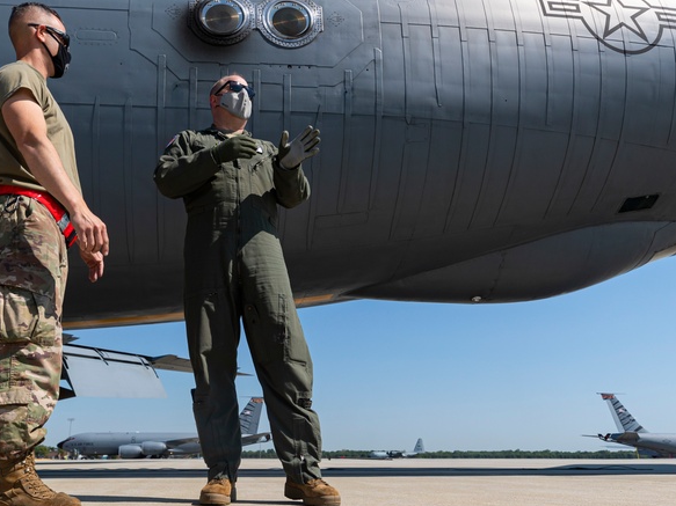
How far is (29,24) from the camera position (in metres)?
2.47

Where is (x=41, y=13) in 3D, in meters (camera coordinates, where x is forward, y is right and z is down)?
(2.51, -1.04, -0.85)

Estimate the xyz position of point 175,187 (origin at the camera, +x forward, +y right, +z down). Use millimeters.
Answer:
(2996, -672, -274)

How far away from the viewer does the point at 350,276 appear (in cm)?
632

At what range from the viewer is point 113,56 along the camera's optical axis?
17.7ft

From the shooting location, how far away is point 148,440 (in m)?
42.8

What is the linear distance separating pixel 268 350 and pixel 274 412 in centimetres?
26

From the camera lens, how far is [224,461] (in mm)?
2877

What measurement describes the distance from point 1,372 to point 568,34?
5392 mm

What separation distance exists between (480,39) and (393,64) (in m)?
0.76

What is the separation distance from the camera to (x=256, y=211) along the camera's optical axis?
311 centimetres

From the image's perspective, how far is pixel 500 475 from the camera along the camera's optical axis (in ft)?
22.8

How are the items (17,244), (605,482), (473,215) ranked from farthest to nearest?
(473,215) → (605,482) → (17,244)

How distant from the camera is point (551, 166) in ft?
20.0

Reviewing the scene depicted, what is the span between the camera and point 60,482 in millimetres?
4762

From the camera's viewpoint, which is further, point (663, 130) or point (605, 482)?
point (663, 130)

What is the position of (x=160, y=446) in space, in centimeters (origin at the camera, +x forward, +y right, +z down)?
(3967, -979, 1071)

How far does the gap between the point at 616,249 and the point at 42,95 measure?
5564 millimetres

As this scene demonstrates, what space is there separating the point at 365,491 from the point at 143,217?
9.20 feet

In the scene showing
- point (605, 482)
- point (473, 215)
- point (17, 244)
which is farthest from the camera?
point (473, 215)

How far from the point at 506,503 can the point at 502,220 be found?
3583mm

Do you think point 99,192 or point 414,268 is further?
point 414,268
